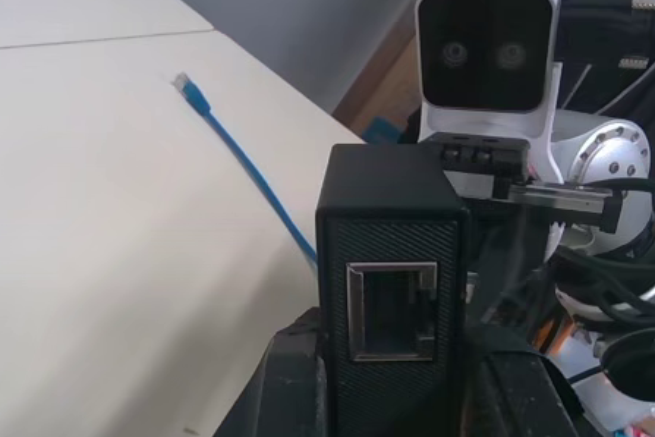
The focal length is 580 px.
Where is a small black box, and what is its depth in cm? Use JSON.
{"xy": [391, 220], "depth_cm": 7.9}
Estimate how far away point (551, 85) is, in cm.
17.2
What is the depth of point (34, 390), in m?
0.21
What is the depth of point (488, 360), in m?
0.08
